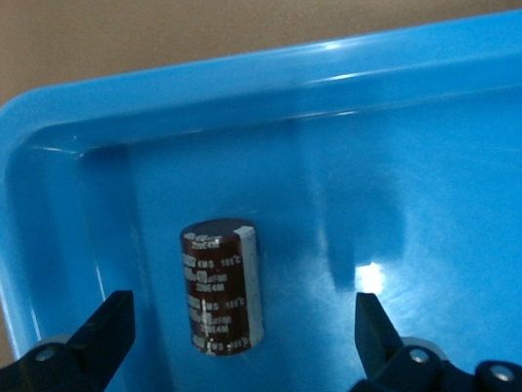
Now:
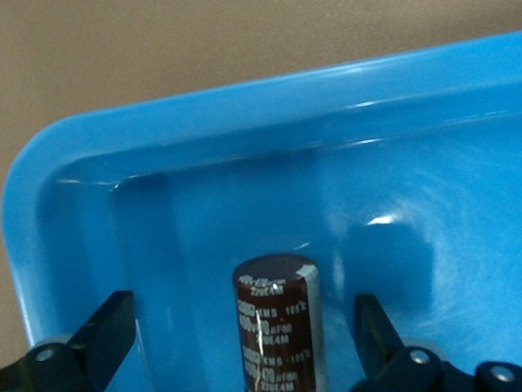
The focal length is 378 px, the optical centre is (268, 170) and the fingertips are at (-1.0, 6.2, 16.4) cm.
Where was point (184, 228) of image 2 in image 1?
[142, 193]
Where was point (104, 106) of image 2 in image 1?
[72, 82]
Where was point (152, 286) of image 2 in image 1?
[112, 247]
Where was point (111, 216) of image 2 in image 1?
[75, 183]
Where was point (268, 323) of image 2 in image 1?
[206, 273]
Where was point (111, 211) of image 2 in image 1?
[75, 178]
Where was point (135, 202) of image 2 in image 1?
[97, 169]
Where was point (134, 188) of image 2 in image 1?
[97, 156]
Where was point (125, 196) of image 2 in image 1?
[88, 164]
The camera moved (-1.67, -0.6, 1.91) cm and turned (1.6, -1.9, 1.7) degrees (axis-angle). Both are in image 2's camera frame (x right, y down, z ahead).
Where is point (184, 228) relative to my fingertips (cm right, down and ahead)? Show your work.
In image 1: (142, 193)
Lens distortion: small
With the camera's turn undone = (142, 193) rotated by (-1.6, 1.9, -1.7) degrees = (156, 207)
Shift in x = 156 - 184 = -28 px
Pixels from centre = 156 - 268 = -112 px
Depth = (focal length * move right - pixels from centre * move ahead) / shift = (378 * (-1.67) - (-112) * 1.91) / (-28) = (-631.26 - (-213.92)) / (-28) = -417.34 / (-28) = 14.9 cm
Right of the camera = (x - centre x) * depth / focal length = (184 - 268) * 14.9 / 378 = -3.3 cm
Down from the camera = (y - centre y) * depth / focal length = (228 - 170) * 14.9 / 378 = 2.3 cm
From the fingertips = (right, down, depth) - fingertips = (-3.3, 2.3, 14.9) - (-1.0, 6.2, 16.4) = (-2.3, -3.9, -1.5) cm
Would the fingertips close on that exact spot? no
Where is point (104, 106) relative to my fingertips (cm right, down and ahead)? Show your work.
In image 1: (72, 82)
Lens distortion: small
With the camera's turn undone = (72, 82) rotated by (-1.6, 1.9, -1.7) degrees = (86, 100)
Shift in x = 86 - 104 = -18 px
Pixels from centre = 86 - 268 = -182 px
Depth = (focal length * move right - pixels from centre * move ahead) / shift = (378 * (-1.67) - (-182) * 1.91) / (-18) = (-631.26 - (-347.62)) / (-18) = -283.64 / (-18) = 15.8 cm
Right of the camera = (x - centre x) * depth / focal length = (104 - 268) * 15.8 / 378 = -6.9 cm
Down from the camera = (y - centre y) * depth / focal length = (106 - 170) * 15.8 / 378 = -2.7 cm
From the fingertips = (right, down, depth) - fingertips = (-6.9, -2.7, 15.8) - (-1.0, 6.2, 16.4) = (-5.9, -8.9, -0.6) cm
Would the fingertips close on that exact spot? no
